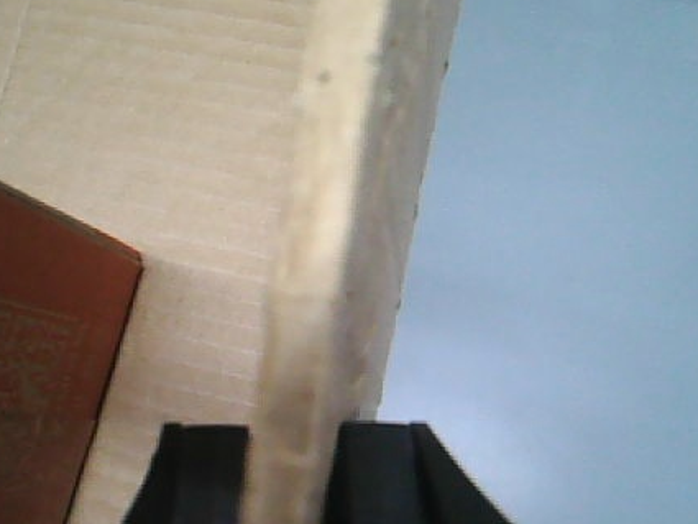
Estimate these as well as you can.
- Could you check which is nearer to the camera, point x=334, y=143 or point x=235, y=170? Tell me briefly.
- Of point x=334, y=143 and point x=235, y=170, the shallower in depth is point x=334, y=143.
- Could you check which is nearer to the camera, point x=391, y=186 or point x=363, y=128? Tell me briefly.
- Of point x=391, y=186 and point x=363, y=128, the shallower in depth is point x=363, y=128.
- Could you check which is nearer to the camera, point x=18, y=216 or point x=398, y=27? Tell me briefly.
- Of point x=18, y=216 and point x=398, y=27, the shallower in depth is point x=398, y=27.
- Quick one: depth of point x=340, y=345? (Unit: inches) Tell me briefly.
- Relative to the camera, point x=340, y=345 sits at a depth of 3.6 inches.
